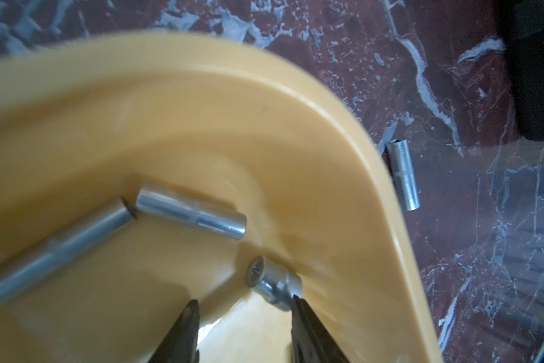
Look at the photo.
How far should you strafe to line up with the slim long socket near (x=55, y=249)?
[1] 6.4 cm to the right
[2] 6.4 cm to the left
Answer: [2]
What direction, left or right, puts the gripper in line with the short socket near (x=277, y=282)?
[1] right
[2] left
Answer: [1]
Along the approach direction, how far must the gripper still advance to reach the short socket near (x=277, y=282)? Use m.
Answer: 0.007 m
